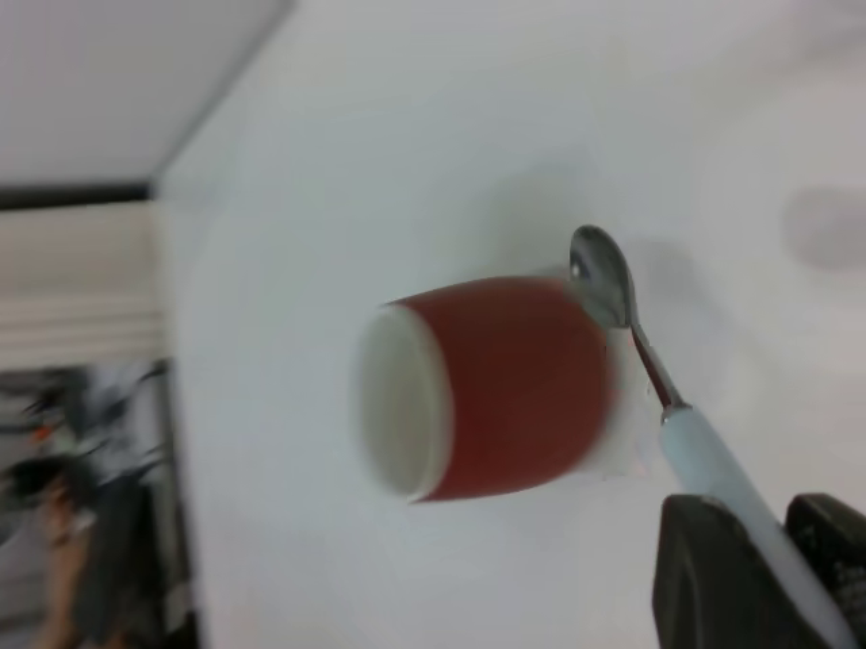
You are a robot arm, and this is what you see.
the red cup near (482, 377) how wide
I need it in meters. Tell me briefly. In reality, the red cup near (482, 377) is 0.106 m wide.
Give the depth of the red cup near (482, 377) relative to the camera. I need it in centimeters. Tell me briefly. From the viewpoint of this photo, the red cup near (482, 377) is 30.8 cm away.
